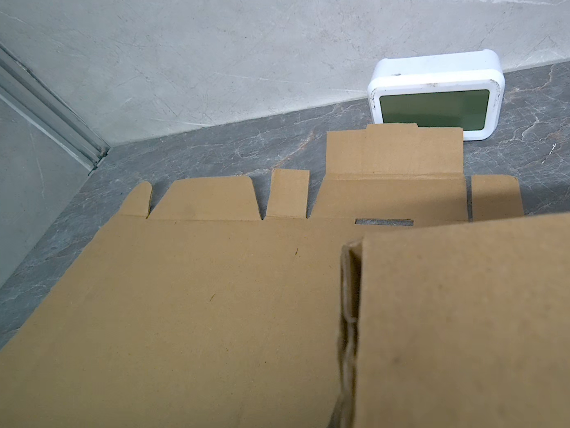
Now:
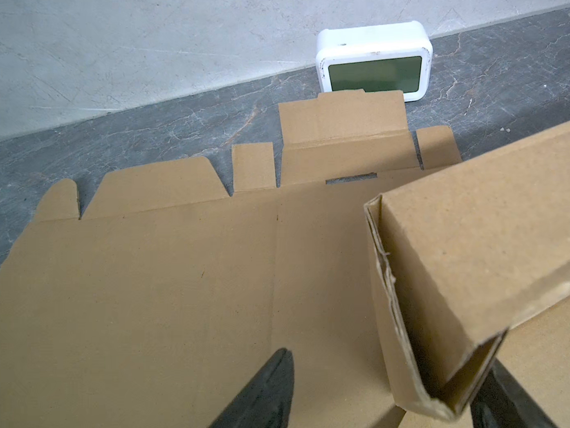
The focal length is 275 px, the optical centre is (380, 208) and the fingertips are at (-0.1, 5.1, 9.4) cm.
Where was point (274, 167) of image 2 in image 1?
[308, 196]
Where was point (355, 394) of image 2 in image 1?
out of view
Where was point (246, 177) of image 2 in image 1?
[279, 203]
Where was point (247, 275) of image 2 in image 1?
[250, 309]
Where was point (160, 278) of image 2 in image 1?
[179, 290]
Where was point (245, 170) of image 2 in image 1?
[279, 195]
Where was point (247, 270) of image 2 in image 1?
[251, 303]
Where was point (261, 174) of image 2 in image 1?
[293, 202]
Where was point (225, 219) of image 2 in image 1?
[249, 243]
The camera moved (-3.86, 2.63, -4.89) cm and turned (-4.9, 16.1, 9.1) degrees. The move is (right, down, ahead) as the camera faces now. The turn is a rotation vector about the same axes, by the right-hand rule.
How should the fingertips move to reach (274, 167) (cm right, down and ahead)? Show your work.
In image 1: (308, 196)
Lens distortion: small
With the camera's turn undone = (308, 196) rotated by (4.9, -16.1, -9.1) degrees = (213, 189)
Shift in x = 213 - 274 = -61 px
Pixels from centre = 213 - 380 = -167 px
Depth = (focal length × move right - pixels from centre × move ahead) / shift = (275 × (-3.86) - (-167) × (-4.89)) / (-61) = (-1061.5 - 816.63) / (-61) = -1878.13 / (-61) = 30.8 cm
Right of the camera ≈ -11.8 cm
Down from the camera ≈ -4.3 cm
From the fingertips = (right, down, depth) - fingertips = (-11.8, -4.3, 30.8) - (-0.1, 5.1, 9.4) = (-11.7, -9.4, 21.4) cm
Between the fingers? no
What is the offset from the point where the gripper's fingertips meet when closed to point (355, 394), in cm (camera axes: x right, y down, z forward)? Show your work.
In image 1: out of view, so can't triangulate
Depth by eye ≈ 20.6 cm
Right of the camera ≈ -1.9 cm
Down from the camera ≈ 13.0 cm
From the fingertips = (right, down, depth) - fingertips = (-1.9, 13.0, 20.6) - (-0.1, 5.1, 9.4) = (-1.8, 7.9, 11.2) cm
Between the fingers? no
